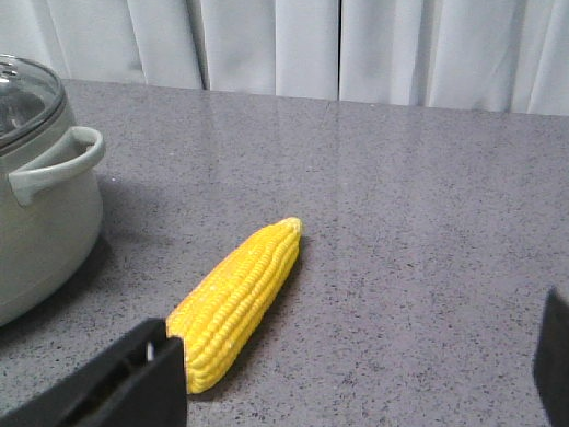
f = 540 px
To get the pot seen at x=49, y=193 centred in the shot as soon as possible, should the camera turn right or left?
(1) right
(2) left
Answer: (2)
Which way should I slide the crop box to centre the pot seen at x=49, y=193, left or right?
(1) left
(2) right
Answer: (1)
